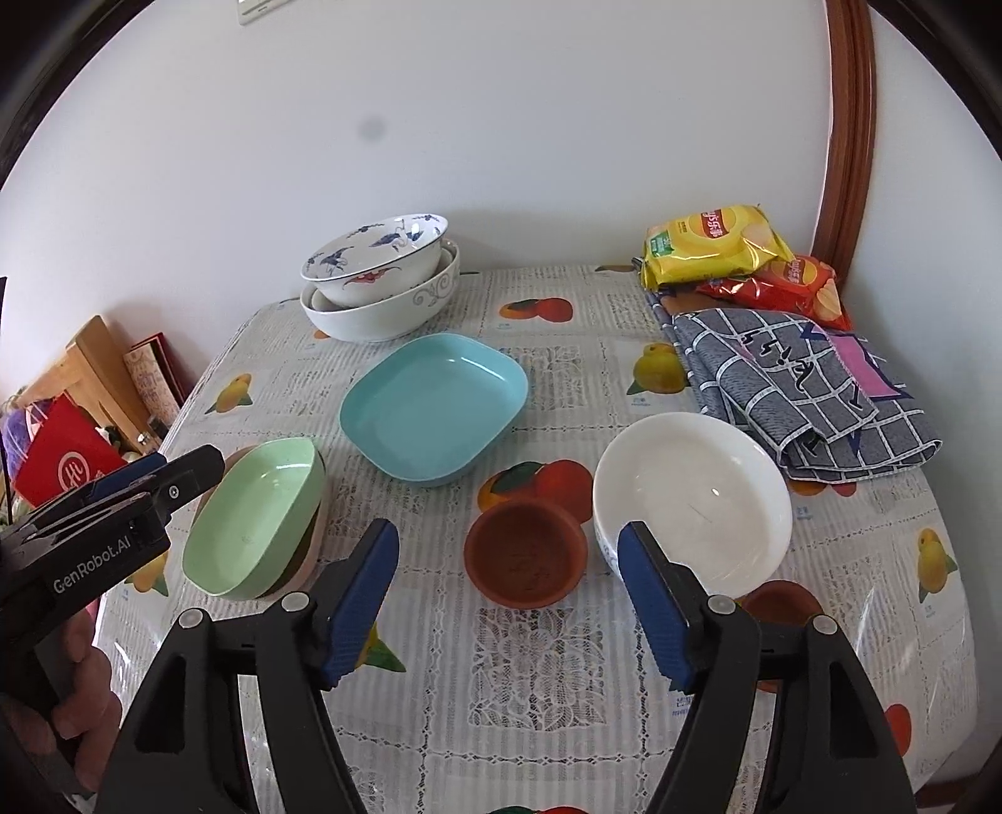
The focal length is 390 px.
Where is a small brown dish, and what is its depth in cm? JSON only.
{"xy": [526, 549], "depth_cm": 23.7}
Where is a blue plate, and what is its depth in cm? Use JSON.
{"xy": [433, 405], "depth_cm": 33.4}
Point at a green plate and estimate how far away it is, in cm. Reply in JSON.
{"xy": [248, 530], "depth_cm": 26.4}
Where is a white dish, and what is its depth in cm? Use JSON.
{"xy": [704, 487], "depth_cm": 23.8}
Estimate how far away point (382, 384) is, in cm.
34.3
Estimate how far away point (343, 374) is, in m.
0.39
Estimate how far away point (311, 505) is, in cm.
23.1
